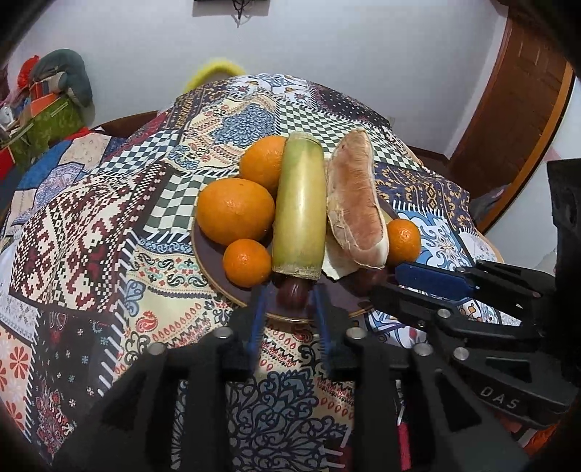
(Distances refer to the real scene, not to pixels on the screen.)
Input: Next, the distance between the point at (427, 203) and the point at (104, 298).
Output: 37.7 cm
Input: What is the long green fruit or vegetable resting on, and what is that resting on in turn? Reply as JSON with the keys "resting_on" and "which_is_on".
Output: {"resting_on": "plate", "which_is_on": "patchwork cloth"}
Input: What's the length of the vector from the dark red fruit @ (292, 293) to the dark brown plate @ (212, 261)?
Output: 6.3 cm
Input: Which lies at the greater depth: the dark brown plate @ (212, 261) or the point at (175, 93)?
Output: the point at (175, 93)
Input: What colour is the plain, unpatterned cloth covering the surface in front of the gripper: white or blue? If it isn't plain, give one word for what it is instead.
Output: Patterned
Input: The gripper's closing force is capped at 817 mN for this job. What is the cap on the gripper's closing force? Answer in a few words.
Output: 817 mN
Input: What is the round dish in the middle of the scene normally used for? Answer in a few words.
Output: Holding or serving food
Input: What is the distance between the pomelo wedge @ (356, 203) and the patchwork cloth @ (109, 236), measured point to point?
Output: 20.2 cm
